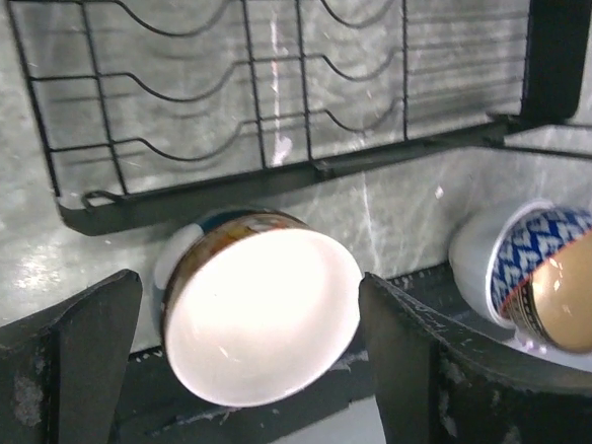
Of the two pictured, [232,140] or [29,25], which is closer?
[29,25]

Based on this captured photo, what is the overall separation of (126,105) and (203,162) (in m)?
0.060

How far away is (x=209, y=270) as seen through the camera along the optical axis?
21.1 cm

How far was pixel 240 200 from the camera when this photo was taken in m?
0.254

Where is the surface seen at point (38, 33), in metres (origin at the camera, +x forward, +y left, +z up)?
(0.219, 0.135, 0.098)

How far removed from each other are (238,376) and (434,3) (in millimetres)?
321

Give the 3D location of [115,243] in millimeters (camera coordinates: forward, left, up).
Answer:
(269, 114, -14)

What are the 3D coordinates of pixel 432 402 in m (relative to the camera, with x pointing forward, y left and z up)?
(0.086, -0.026, -0.035)

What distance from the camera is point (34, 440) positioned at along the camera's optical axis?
78 mm

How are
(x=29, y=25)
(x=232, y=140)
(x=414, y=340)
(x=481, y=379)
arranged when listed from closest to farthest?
(x=481, y=379) < (x=414, y=340) < (x=29, y=25) < (x=232, y=140)

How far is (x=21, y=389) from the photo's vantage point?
0.073 meters

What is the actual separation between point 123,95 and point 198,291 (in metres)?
0.126

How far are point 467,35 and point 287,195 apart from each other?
0.217 meters

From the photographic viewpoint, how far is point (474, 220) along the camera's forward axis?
411mm

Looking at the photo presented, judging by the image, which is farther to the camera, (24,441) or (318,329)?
(318,329)

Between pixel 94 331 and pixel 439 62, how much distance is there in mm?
359

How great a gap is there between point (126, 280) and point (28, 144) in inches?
5.92

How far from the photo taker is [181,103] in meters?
0.270

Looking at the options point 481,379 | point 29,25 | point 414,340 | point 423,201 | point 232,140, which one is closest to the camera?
point 481,379

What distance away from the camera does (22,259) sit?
0.242 metres

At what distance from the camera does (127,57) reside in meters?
0.246

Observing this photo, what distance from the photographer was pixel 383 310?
118 millimetres
